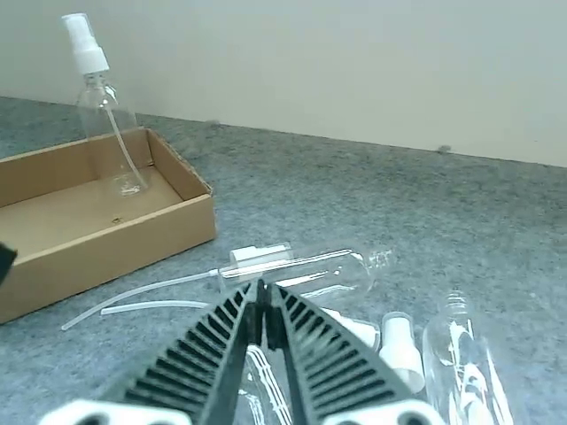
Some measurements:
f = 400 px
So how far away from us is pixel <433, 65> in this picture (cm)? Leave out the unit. 38.5
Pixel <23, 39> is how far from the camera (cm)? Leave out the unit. 51.3
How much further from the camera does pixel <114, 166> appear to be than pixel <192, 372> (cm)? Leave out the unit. 26.2
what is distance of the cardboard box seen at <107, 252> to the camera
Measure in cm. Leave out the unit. 26.3
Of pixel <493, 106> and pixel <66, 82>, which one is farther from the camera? pixel <66, 82>
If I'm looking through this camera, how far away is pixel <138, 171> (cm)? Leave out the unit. 36.2
